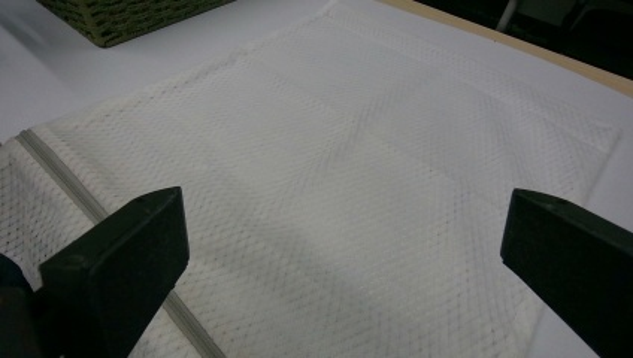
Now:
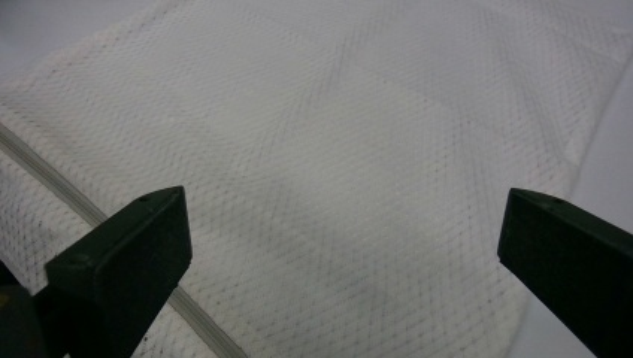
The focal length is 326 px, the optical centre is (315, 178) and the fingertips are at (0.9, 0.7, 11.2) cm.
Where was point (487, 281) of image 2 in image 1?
[483, 342]
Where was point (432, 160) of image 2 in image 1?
[434, 224]
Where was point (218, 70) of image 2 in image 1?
[249, 127]
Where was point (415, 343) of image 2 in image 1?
out of view
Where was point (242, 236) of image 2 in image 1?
[259, 279]
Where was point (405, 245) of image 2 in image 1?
[408, 301]
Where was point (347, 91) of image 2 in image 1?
[361, 156]
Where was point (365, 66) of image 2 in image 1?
[378, 135]
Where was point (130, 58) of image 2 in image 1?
[173, 110]
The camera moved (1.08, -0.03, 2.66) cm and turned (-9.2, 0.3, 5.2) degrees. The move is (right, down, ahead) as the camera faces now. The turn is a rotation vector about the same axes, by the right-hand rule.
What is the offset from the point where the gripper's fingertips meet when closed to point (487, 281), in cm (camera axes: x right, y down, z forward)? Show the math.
Match in image 1: (483, 342)
Lens distortion: small, but the point shifts too little to triangulate reliably
Estimated depth: about 18.5 cm
Right of the camera = (x - centre x) * depth / focal length = (487 - 315) * 18.5 / 326 = 9.8 cm
Down from the camera = (y - centre y) * depth / focal length = (281 - 178) * 18.5 / 326 = 5.8 cm
Offset = (right, down, depth) - fingertips = (9.8, 5.8, 18.5) - (0.9, 0.7, 11.2) = (8.9, 5.1, 7.3) cm
Is that point where the fingertips would close? no
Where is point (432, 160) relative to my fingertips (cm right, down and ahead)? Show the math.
Match in image 1: (434, 224)
Lens distortion: small
Without the rotation = (434, 224) rotated by (9.2, -0.3, -5.2) degrees = (433, 161)
Disparity in x = 433 - 432 = 1 px, too small to triangulate
Estimated depth: about 22.9 cm
Right of the camera = (x - centre x) * depth / focal length = (432 - 315) * 22.9 / 326 = 8.2 cm
Down from the camera = (y - centre y) * depth / focal length = (160 - 178) * 22.9 / 326 = -1.3 cm
Offset = (right, down, depth) - fingertips = (8.2, -1.3, 22.9) - (0.9, 0.7, 11.2) = (7.3, -2.0, 11.7) cm
Is that point where the fingertips would close? no
